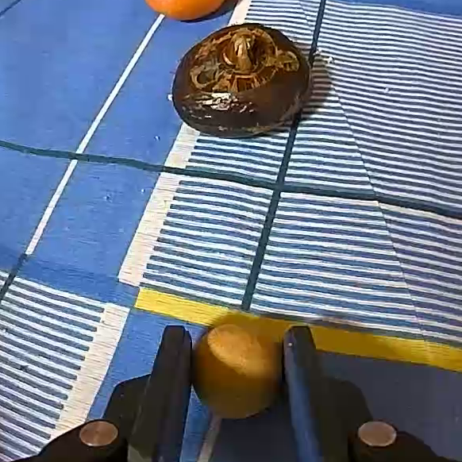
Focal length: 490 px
Give your best guess for how wide the dark round fruit at (244, 80) is. Give it in millimeters.
Answer: 47 mm
Which is more close to camera, the dark round fruit at (244, 80) or the small round yellow-brown fruit at (235, 363)?
Answer: The small round yellow-brown fruit
